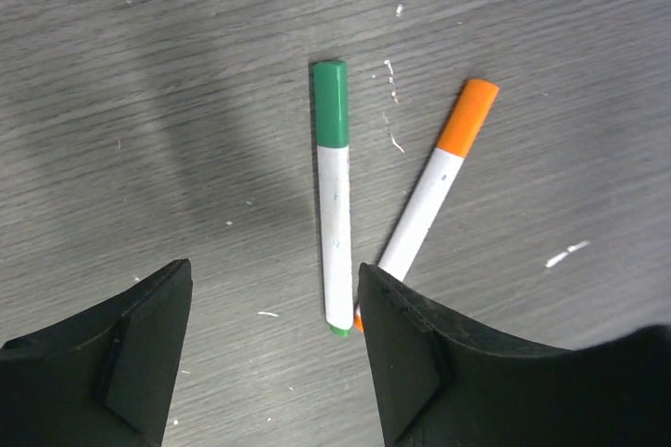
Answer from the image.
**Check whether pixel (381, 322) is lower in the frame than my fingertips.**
Yes.

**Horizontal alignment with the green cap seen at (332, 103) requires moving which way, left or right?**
The side of the gripper that the green cap seen at (332, 103) is on is the right.

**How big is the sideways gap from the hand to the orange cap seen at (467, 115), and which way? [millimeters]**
The left/right gap between the gripper fingers and the orange cap seen at (467, 115) measures 78 mm right.

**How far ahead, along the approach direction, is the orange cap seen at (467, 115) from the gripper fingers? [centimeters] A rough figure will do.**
The approach-axis offset between the TCP and the orange cap seen at (467, 115) is 6 cm.

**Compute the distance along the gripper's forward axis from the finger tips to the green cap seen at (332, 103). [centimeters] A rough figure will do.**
The axial distance from the jaws to the green cap seen at (332, 103) is 5 cm.

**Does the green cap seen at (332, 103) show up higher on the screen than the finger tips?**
Yes.

